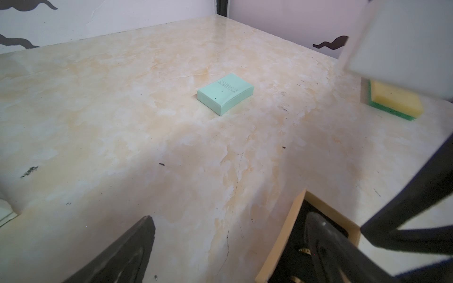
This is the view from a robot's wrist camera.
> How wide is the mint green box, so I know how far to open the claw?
4.9 centimeters
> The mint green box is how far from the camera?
24.3 centimeters
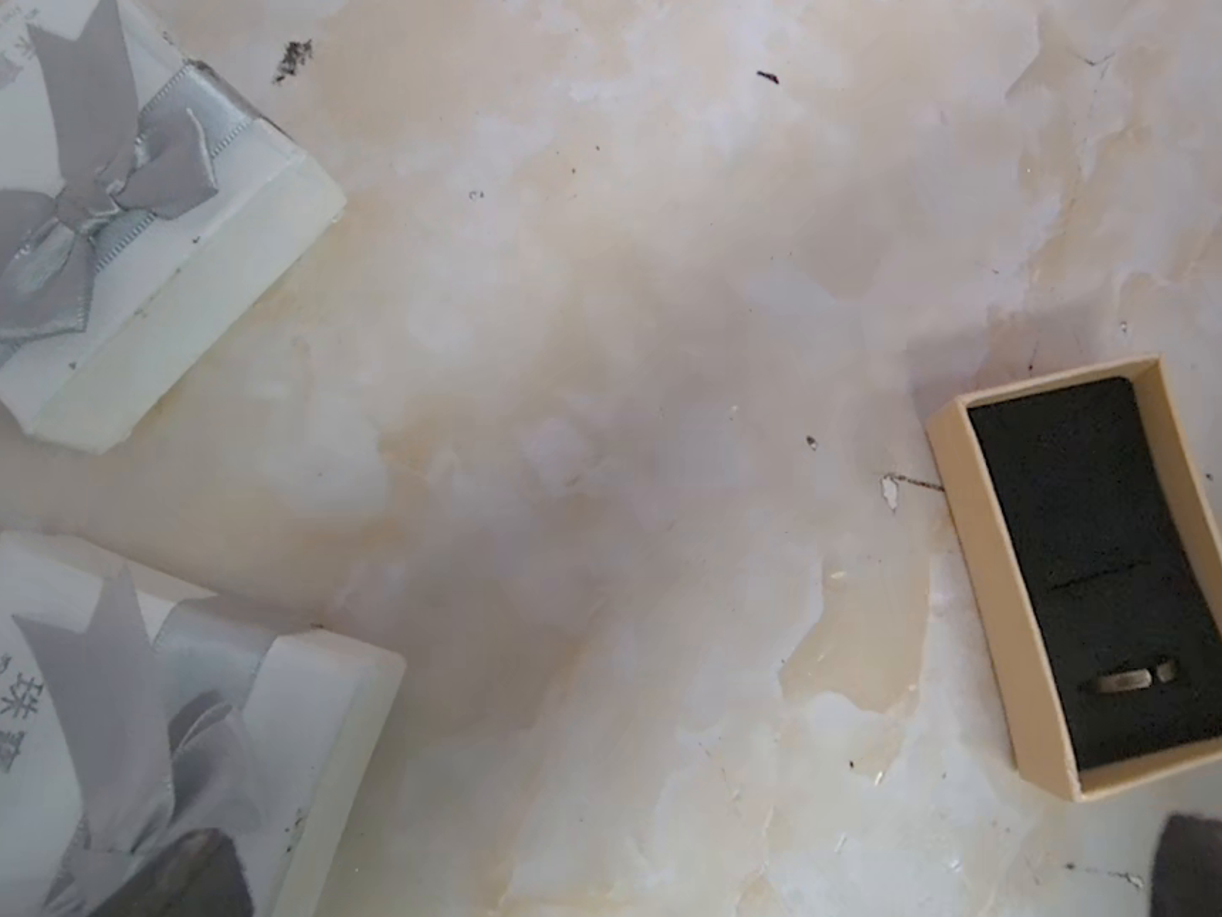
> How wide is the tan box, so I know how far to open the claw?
5.3 centimeters
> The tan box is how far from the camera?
20.7 centimeters
